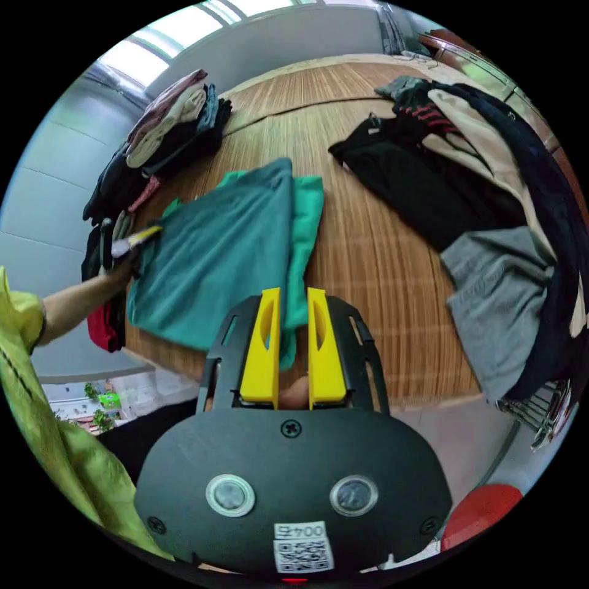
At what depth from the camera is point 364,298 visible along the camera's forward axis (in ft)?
0.734

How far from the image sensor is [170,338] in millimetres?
335

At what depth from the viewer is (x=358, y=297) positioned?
22.7 centimetres

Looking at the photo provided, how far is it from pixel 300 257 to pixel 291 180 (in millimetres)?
142

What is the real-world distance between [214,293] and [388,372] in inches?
12.47

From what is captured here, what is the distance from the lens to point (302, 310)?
219 millimetres

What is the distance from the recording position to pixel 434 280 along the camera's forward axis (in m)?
0.193

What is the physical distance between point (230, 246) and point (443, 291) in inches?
14.15

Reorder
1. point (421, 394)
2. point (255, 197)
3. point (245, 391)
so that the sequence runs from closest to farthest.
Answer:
point (245, 391) < point (421, 394) < point (255, 197)

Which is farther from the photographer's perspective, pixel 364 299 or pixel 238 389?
pixel 364 299

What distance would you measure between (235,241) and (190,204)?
236 millimetres

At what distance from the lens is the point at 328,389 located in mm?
62

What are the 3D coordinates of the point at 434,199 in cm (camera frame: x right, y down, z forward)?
(21.3, -15.3, 18.4)

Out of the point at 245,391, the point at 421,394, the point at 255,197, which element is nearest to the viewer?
the point at 245,391

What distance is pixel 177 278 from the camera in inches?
13.78

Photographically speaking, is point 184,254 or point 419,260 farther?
point 184,254

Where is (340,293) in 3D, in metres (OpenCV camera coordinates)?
(0.062, -0.008, 0.235)

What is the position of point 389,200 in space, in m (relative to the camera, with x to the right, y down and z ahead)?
(0.145, -0.153, 0.216)

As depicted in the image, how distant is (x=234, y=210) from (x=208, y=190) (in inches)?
6.21

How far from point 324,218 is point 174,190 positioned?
561 mm

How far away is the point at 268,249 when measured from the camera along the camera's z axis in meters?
0.257

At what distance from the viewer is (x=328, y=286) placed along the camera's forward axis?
9.52 inches

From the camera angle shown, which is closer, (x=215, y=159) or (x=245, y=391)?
(x=245, y=391)
